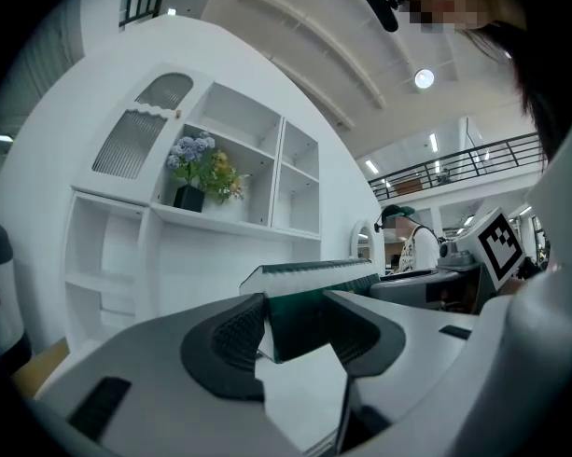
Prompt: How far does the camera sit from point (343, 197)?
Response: Around 134.3 cm.

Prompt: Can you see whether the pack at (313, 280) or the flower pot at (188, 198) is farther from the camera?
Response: The flower pot.

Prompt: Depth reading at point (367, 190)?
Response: Around 183.7 cm.

